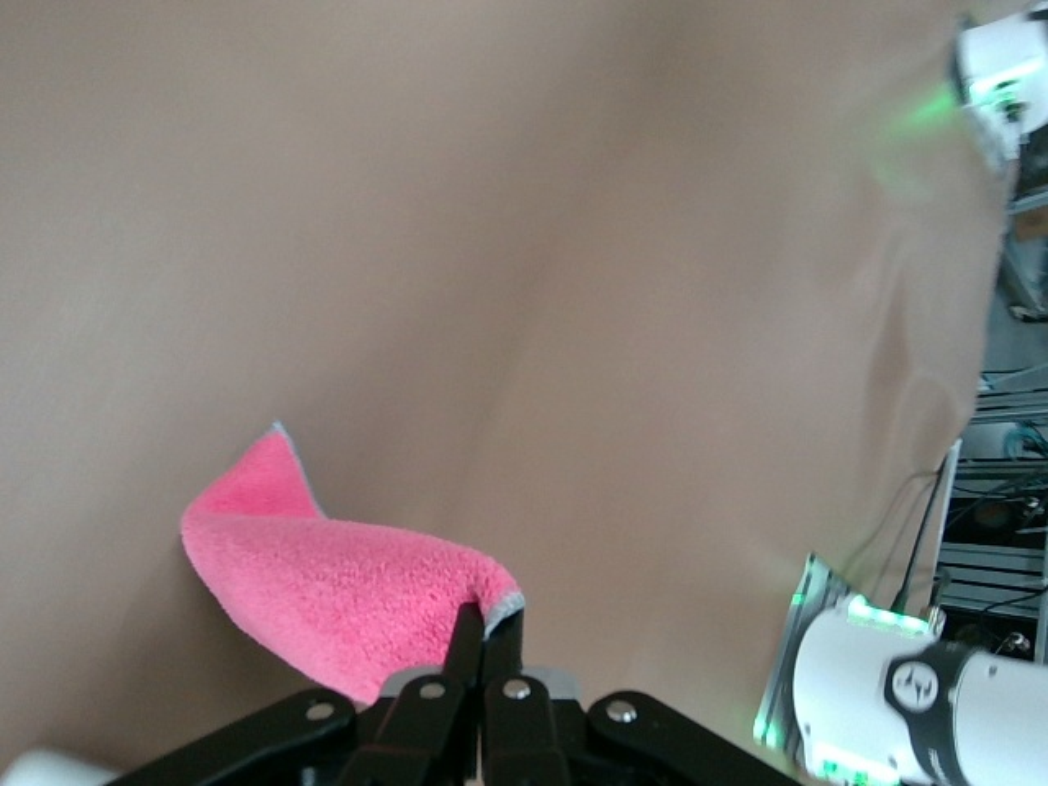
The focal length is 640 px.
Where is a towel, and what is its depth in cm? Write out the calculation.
Pixel: (354, 601)
Opposite edges: (289, 662), (374, 526)
Apparent span = √((374 - 289)² + (662 - 526)²) = 160 px
True span ≈ 4.9 cm
Distance = focal length · true span / apparent span = 640 · 4.9 / 160 = 19.6 cm
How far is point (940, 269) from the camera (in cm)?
93.8
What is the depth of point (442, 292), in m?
0.467
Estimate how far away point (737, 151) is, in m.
0.689
